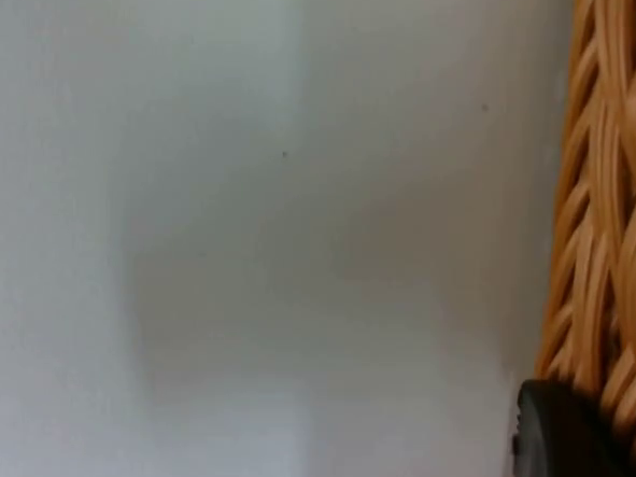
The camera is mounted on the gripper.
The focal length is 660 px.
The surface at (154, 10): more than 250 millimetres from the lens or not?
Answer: No.
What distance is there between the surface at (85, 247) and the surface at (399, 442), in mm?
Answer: Roughly 80 millimetres.
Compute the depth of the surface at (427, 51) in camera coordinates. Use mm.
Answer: Roughly 118 millimetres.
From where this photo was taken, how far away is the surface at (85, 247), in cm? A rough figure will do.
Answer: Roughly 11 centimetres.
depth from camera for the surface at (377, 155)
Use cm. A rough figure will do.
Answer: Roughly 12 centimetres.
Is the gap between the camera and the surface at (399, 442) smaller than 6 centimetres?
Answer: No.
